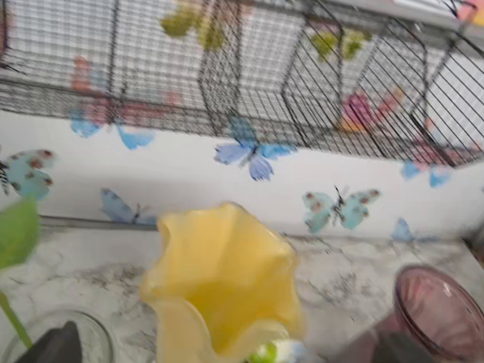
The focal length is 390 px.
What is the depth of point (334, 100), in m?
0.568
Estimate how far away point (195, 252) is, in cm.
36.3
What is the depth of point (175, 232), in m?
0.353
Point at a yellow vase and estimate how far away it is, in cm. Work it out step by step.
Location: (233, 284)
Endpoints: (156, 311), (294, 278)
Size in pixels = sqrt((294 - 156)^2 + (311 - 278)^2) = 142 px
Actual size: about 12.7 cm
Depth = focal length * actual size / size in pixels = 390 * 12.7 / 142 = 34.9 cm
